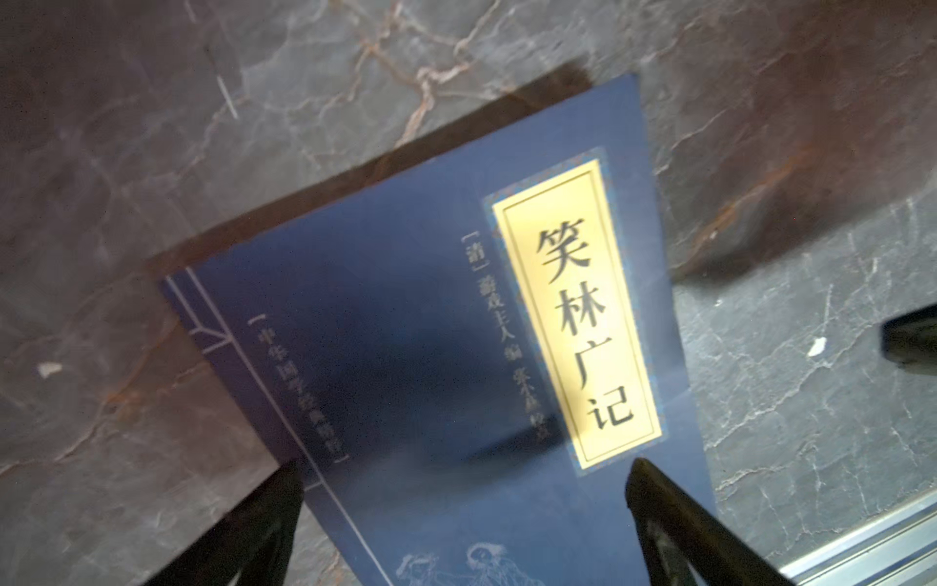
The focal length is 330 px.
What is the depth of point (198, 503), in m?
0.108
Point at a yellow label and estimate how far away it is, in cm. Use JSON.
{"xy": [554, 220], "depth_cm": 9.3}
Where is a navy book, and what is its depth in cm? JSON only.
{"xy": [437, 338], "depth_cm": 9.7}
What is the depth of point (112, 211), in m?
0.087
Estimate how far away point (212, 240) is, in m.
0.092
